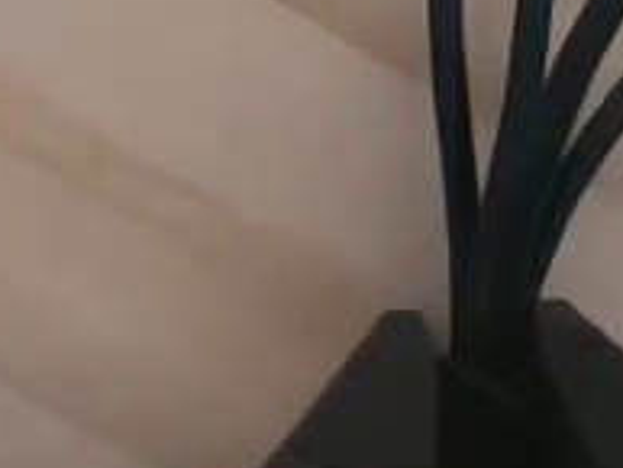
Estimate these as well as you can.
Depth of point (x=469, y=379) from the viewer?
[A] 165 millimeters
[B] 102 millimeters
[B] 102 millimeters
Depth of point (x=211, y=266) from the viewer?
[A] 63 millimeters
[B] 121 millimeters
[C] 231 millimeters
[B] 121 millimeters
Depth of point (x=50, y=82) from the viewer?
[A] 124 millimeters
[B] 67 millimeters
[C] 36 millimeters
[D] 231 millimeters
[A] 124 millimeters
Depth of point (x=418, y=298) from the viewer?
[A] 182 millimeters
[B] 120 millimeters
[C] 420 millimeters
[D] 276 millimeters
[B] 120 millimeters
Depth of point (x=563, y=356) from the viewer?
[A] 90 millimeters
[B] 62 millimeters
[A] 90 millimeters
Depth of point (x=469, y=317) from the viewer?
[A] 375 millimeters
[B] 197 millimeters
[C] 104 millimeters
[C] 104 millimeters
